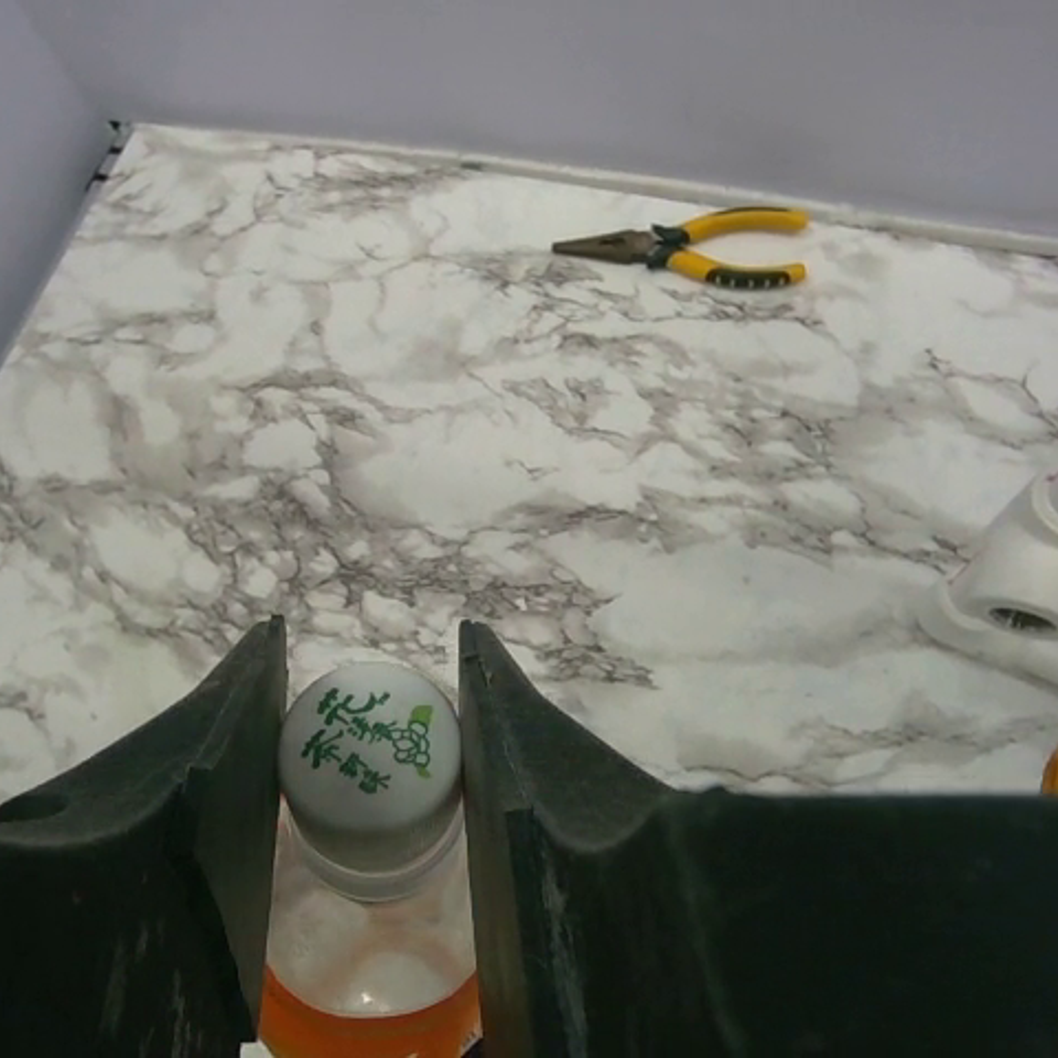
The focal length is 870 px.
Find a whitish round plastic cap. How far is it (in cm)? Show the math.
Position in the image: (371, 737)
Endpoints: (369, 662), (369, 898)
Apparent size = 898 - 662 = 236 px
Actual size ≈ 3.8 cm
Depth = focal length · actual size / apparent size = 870 · 3.8 / 236 = 14.0 cm
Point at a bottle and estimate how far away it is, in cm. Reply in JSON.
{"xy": [371, 957], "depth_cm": 14.7}
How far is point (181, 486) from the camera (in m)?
0.613
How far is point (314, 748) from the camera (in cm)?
12.8
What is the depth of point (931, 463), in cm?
49.6
